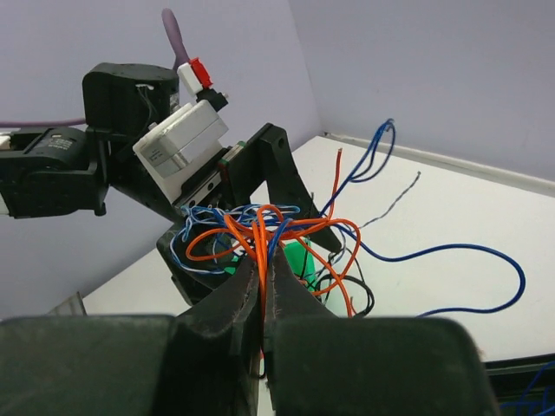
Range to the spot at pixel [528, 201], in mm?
About 550 mm.
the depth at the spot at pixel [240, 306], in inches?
3 in.
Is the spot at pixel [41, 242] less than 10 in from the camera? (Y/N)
N
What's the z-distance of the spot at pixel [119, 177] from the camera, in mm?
Its depth is about 298 mm.
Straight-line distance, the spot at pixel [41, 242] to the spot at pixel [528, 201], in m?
About 0.87 m.
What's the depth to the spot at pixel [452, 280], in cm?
The camera is 48 cm from the spot at pixel [452, 280].
